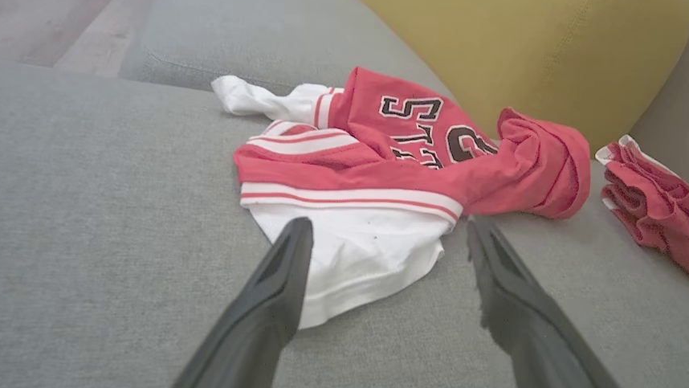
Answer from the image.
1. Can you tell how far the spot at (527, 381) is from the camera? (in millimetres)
69
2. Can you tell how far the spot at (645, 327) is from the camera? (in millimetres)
273
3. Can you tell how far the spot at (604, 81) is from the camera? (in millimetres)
627
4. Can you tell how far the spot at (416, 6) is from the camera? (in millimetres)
1019
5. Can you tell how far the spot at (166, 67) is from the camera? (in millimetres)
536
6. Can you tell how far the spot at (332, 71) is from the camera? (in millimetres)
620
